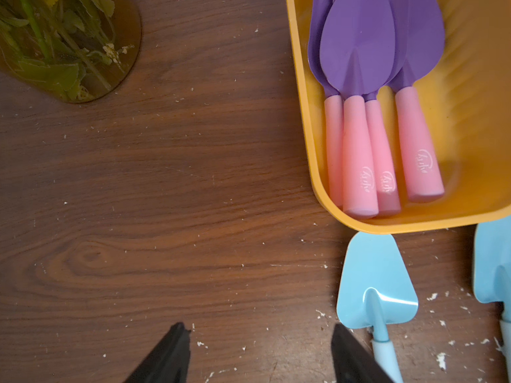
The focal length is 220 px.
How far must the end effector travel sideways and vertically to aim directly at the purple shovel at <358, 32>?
To point right at the purple shovel at <358, 32>, I need to shift 9.2 cm to the right and 11.9 cm up.

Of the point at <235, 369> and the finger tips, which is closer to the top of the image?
The finger tips are nearer the top of the image than the point at <235, 369>.

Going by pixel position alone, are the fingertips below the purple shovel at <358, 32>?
Yes.

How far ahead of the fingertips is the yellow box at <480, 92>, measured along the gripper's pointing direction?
Moving straight along its axis, the tool tip reaches the level of the yellow box after 14.6 cm.

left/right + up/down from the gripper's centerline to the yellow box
In the wrist camera view, aligning the jaws with the yellow box takes a move of 19.3 cm to the right and 7.5 cm up.

